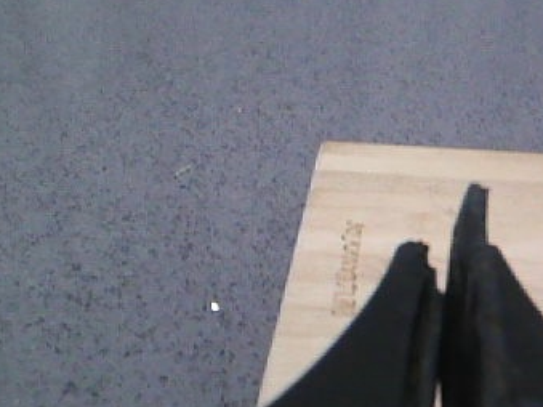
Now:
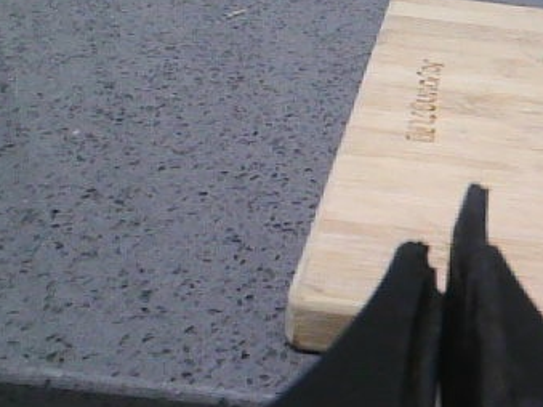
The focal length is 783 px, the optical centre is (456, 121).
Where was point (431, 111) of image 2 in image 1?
[353, 280]
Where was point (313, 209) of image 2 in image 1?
[256, 385]
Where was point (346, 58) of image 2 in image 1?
[282, 213]
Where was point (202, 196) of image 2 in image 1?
[163, 381]
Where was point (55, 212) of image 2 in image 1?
out of view
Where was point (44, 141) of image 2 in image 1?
[25, 336]
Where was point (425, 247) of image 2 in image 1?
on the gripper
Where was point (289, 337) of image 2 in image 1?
out of view
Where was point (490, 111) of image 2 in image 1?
hidden
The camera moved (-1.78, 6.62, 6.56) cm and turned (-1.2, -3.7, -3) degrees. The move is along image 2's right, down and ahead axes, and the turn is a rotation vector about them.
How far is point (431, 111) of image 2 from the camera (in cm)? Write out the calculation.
Match in image 1: (353, 280)
Lens distortion: small
Corrected for the turn = (353, 280) rotated by (1.2, 3.7, 3) degrees = (397, 258)
Shift in y = 258 - 111 = 147 px
Pixels from centre = 258 - 121 = 137 px
Depth = (focal length × move down - pixels from centre × move ahead) / shift = (783 × 6.62 - 137 × 6.56) / 147 = (5183.46 - 898.72) / 147 = 4284.74 / 147 = 29.1 cm
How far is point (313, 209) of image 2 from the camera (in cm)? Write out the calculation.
Match in image 1: (256, 385)
Lens distortion: small
Corrected for the turn = (256, 385) rotated by (1.2, 3.7, 3) degrees = (297, 354)
Shift in y = 354 - 209 = 145 px
Pixels from centre = 354 - 121 = 233 px
Depth = (focal length × move down - pixels from centre × move ahead) / shift = (783 × 6.62 - 233 × 6.56) / 145 = (5183.46 - 1528.48) / 145 = 3654.98 / 145 = 25.2 cm
